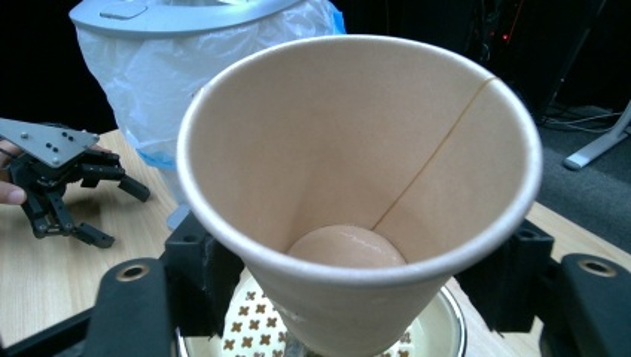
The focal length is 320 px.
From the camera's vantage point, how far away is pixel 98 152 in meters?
0.41

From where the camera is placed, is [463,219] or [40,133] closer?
[463,219]

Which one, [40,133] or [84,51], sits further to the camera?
[40,133]

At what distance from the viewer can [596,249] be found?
35.1 cm

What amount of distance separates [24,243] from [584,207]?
1.66 metres

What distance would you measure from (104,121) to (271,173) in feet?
5.56

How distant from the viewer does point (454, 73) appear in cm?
8.3

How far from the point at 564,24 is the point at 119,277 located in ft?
6.08

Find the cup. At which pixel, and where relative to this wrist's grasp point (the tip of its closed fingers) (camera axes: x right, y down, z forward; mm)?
(350,171), offset (6, -9, 24)

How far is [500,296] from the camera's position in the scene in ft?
0.24

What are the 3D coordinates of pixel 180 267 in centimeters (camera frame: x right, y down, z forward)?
(-2.9, 1.9, 7.0)

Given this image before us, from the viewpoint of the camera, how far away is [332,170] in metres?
0.14

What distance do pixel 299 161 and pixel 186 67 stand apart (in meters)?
0.16

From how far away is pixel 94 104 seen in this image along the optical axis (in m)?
1.43

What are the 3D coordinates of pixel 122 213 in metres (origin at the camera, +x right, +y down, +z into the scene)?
(-0.256, 0.047, 0.429)

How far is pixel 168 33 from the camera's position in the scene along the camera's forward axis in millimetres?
217

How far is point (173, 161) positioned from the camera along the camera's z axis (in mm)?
296
